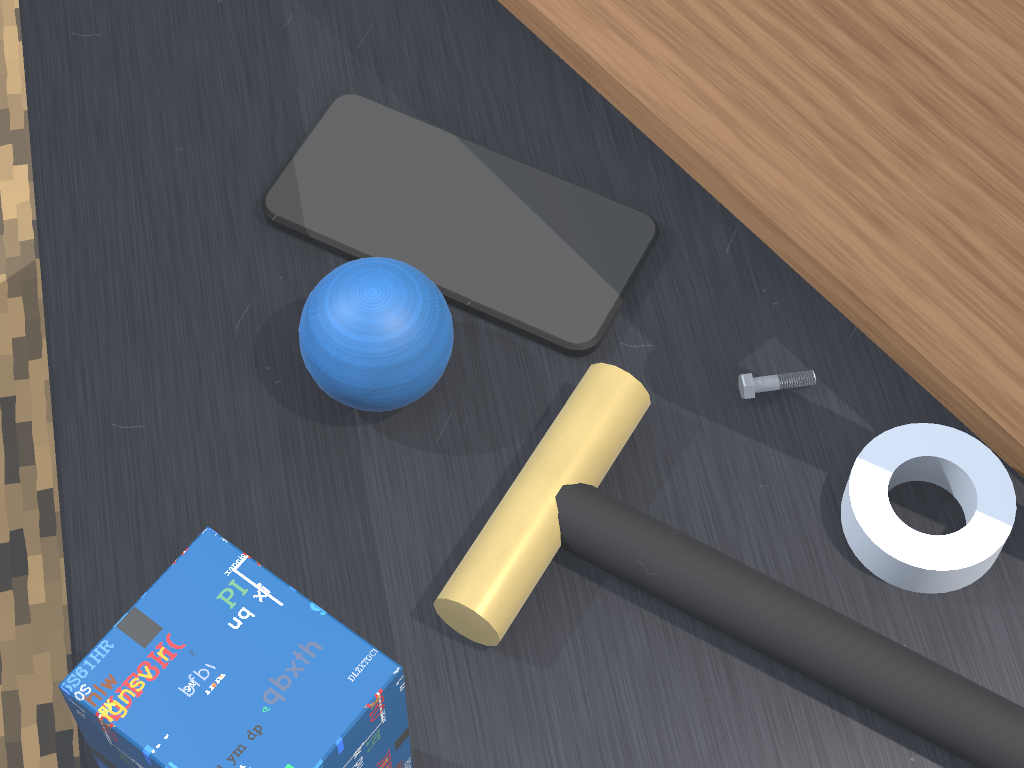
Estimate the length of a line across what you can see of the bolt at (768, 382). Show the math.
Physical span ≈ 3.0 cm
Endpoints: (739, 387), (814, 376)
Span in pixels = √((814 - 739)² + (387 - 376)²) = 76 px
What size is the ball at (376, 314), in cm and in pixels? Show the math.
Physical span ≈ 5.6 cm
Endpoints: (376, 257), (376, 411)
Span in pixels = 411 - 257 = 154 px
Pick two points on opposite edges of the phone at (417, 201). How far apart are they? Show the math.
Physical span ≈ 14.9 cm
Endpoints: (297, 149), (629, 294)
Span in pixels = √((629 - 297)² + (294 - 149)²) = 362 px
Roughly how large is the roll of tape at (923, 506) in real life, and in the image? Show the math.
Physical span ≈ 5.9 cm
Endpoints: (850, 475), (1005, 541)
Span in pixels = √((1005 - 850)² + (541 - 475)²) = 168 px
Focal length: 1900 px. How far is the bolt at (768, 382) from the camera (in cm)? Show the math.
Distance from the camera = focal length · physical span / span in pixels = 1900 · 3.0 / 76 = 75.0 cm
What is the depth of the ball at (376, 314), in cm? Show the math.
Distance from the camera = focal length · physical span / span in pixels = 1900 · 5.6 / 154 = 69.1 cm
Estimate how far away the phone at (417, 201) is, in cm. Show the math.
Distance from the camera = focal length · physical span / span in pixels = 1900 · 14.9 / 362 = 78.2 cm
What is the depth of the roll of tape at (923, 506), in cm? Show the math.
Distance from the camera = focal length · physical span / span in pixels = 1900 · 5.9 / 168 = 66.7 cm
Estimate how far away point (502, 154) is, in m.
0.767
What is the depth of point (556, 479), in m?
0.670
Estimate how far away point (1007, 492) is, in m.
0.678
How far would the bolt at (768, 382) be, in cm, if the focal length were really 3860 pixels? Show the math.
Distance from the camera = focal length · physical span / span in pixels = 3860 · 3.0 / 76 = 152.4 cm
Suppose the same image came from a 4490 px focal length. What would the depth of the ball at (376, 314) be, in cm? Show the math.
Distance from the camera = focal length · physical span / span in pixels = 4490 · 5.6 / 154 = 163.3 cm
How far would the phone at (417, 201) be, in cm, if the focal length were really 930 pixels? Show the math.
Distance from the camera = focal length · physical span / span in pixels = 930 · 14.9 / 362 = 38.3 cm
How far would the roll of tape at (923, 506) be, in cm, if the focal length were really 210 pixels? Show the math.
Distance from the camera = focal length · physical span / span in pixels = 210 · 5.9 / 168 = 7.4 cm
